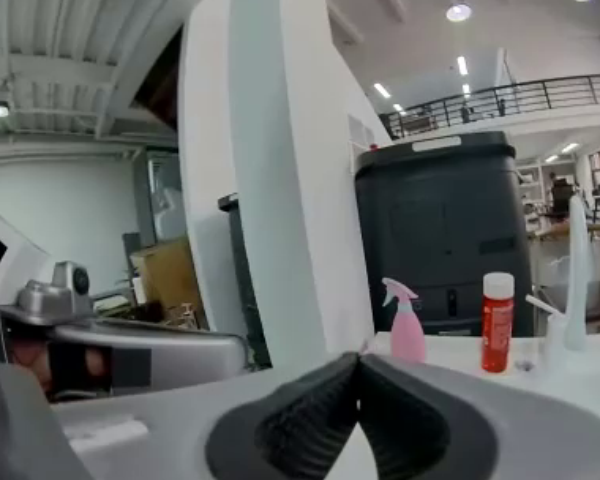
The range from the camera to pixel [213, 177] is 137 centimeters.
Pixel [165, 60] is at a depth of 171 centimeters.
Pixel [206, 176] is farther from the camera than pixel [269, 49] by 85 centimeters.
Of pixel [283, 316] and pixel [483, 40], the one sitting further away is pixel [483, 40].
